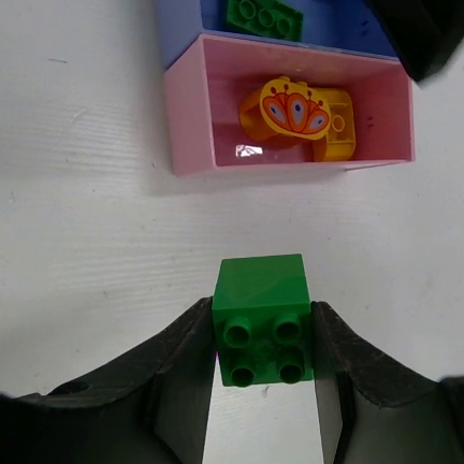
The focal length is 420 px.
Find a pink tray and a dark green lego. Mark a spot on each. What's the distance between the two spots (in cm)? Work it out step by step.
Pink tray: pixel (219, 69), depth ≈ 28.0 cm
Dark green lego: pixel (260, 305), depth ≈ 13.1 cm
Gap in the image plane ≈ 14.7 cm
Depth gap = 28.0 − 13.1 = 14.9 cm
Straight-line distance = √(gap in the image plane² + depth gap²) = √(14.7² + 14.9²) = 20.9 cm
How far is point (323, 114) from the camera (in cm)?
32.0
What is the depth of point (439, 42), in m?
0.20
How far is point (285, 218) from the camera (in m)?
0.35
